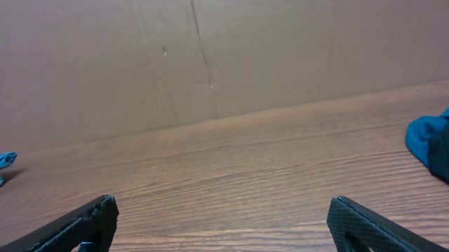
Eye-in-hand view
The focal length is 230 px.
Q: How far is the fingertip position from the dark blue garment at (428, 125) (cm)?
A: 43.6 centimeters
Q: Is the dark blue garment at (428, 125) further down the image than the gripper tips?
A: no
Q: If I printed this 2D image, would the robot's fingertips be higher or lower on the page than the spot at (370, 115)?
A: lower
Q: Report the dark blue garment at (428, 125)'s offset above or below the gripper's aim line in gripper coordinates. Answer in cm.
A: 8.3 centimeters down
